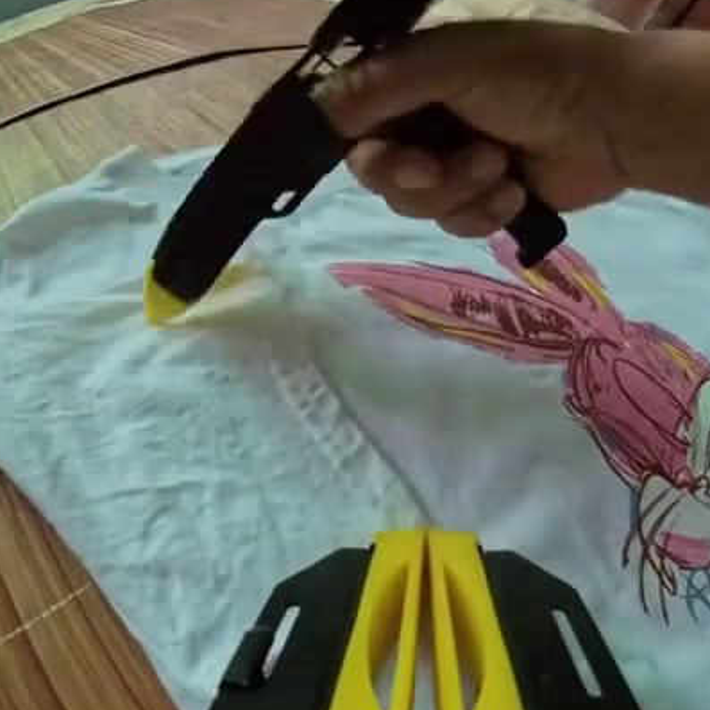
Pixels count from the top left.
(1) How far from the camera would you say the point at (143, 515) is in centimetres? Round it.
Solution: 19
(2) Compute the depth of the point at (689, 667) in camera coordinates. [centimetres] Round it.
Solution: 15
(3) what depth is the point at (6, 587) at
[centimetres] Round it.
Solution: 17
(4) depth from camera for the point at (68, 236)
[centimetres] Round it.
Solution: 33
